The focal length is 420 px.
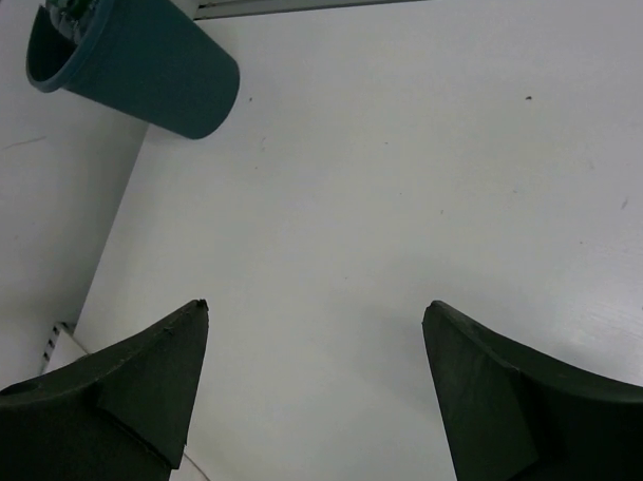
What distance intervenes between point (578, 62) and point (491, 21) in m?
0.114

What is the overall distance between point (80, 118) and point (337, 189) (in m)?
0.615

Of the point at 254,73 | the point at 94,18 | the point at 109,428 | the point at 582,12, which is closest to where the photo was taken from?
the point at 109,428

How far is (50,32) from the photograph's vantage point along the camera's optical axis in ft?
2.032

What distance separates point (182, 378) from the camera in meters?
0.120

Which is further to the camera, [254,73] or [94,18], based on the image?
[254,73]

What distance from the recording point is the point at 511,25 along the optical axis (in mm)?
456

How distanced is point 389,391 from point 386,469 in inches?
3.08

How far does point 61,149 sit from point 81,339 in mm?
381

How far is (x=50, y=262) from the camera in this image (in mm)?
863

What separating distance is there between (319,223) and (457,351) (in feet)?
1.435

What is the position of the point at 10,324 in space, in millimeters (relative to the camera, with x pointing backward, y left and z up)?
(-836, 634, -171)

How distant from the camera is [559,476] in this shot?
65mm

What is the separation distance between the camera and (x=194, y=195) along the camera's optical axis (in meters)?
0.709

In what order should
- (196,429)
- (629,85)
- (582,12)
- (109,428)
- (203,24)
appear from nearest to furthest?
(109,428) < (629,85) < (582,12) < (196,429) < (203,24)

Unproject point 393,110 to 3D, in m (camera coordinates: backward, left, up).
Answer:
(-0.518, -0.089, 0.162)

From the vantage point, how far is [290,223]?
57.3 cm

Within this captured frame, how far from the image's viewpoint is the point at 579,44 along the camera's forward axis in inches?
16.18

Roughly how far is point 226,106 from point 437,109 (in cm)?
36.2

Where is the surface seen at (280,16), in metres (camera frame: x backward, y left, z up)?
(-0.688, 0.068, 0.370)

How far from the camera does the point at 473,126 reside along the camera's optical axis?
17.90 inches

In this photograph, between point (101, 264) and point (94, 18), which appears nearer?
point (94, 18)
